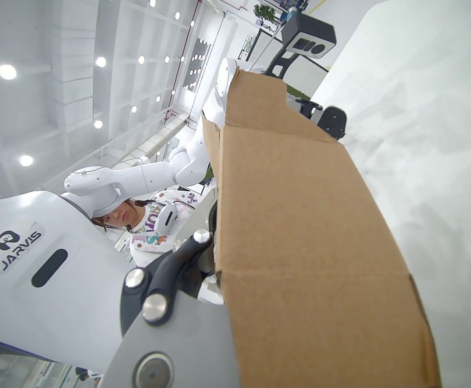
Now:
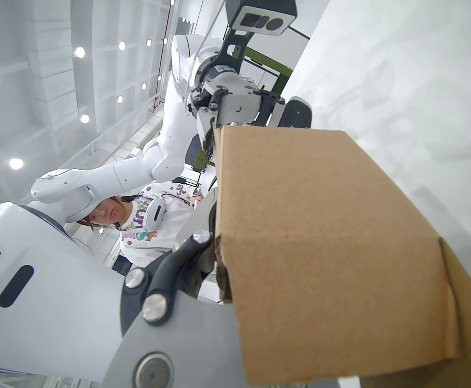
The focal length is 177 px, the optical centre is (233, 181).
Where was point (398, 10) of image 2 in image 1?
[412, 44]
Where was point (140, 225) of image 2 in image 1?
[151, 228]
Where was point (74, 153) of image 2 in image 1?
[84, 156]
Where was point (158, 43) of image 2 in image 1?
[175, 60]
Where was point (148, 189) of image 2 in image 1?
[161, 195]
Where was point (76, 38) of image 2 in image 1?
[99, 48]
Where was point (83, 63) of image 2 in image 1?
[103, 72]
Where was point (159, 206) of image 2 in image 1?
[171, 212]
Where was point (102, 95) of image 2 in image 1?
[117, 104]
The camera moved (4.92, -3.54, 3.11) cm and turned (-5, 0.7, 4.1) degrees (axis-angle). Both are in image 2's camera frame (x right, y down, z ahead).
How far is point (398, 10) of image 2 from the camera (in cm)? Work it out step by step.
Match in image 1: (412, 44)
Lens distortion: too large to triangulate
Depth ≈ 18.1 cm
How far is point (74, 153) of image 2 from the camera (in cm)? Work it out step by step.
Match in image 1: (84, 156)
Lens distortion: too large to triangulate
Depth ≈ 384.2 cm
